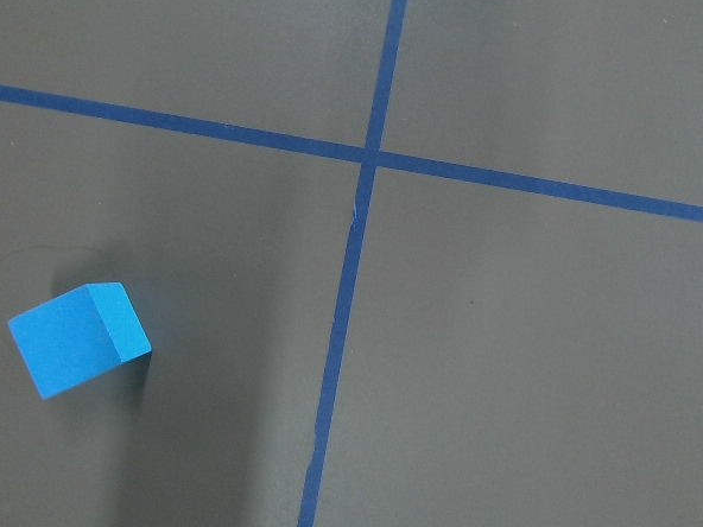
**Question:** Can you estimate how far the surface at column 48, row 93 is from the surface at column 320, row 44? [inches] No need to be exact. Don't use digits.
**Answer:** Seven inches.

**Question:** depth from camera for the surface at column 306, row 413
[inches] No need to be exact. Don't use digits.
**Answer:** Fifteen inches.

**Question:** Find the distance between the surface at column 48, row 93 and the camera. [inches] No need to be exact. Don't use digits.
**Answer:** Fifteen inches.

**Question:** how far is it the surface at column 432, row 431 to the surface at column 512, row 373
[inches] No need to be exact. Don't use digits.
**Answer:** Three inches.

